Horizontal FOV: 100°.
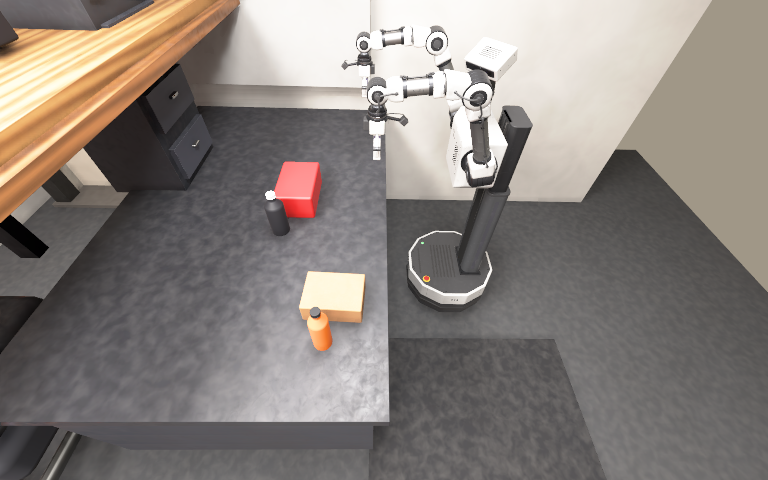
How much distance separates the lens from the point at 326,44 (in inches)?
74.25

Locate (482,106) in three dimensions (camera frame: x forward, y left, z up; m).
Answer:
(1.026, -0.314, 0.426)

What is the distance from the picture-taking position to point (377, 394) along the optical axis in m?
1.022

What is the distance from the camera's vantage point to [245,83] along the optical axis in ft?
6.727

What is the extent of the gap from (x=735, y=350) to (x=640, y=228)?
1.081 meters

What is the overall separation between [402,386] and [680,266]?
240.0 cm

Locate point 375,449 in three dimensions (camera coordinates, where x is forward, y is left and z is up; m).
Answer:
(1.637, 0.043, -1.067)

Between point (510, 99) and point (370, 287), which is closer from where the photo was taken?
point (370, 287)

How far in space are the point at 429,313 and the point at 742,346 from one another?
2032 mm

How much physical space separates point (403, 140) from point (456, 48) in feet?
2.336

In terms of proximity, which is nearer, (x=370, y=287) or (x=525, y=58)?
(x=370, y=287)

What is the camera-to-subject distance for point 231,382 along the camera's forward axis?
1034mm

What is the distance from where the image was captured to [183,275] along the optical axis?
1300mm

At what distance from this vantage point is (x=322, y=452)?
1.646 meters

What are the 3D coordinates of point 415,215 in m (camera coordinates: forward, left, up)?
(2.814, -0.276, 0.214)

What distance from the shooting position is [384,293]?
4.165ft

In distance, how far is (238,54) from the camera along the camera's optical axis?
1924 mm

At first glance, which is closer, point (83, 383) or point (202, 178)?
point (83, 383)

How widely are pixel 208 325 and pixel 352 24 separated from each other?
5.634 ft

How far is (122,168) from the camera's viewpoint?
1.537 meters

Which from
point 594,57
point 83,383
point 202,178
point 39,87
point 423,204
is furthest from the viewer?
point 423,204

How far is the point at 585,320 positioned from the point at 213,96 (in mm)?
2982

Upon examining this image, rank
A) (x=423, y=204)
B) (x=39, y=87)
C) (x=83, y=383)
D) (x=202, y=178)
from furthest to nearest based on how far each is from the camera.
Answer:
1. (x=423, y=204)
2. (x=202, y=178)
3. (x=83, y=383)
4. (x=39, y=87)
